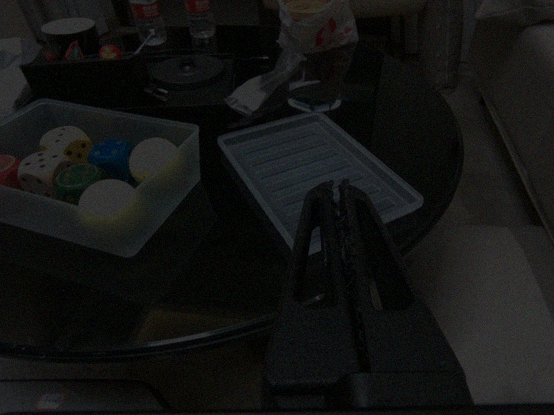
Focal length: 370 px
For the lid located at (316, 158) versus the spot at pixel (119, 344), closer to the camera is the spot at pixel (119, 344).
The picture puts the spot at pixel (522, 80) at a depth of 97.2 cm.
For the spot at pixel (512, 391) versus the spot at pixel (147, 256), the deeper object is the spot at pixel (512, 391).
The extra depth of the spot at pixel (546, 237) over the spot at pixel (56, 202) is 45.1 cm.
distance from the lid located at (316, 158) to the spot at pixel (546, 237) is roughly 65.9 cm
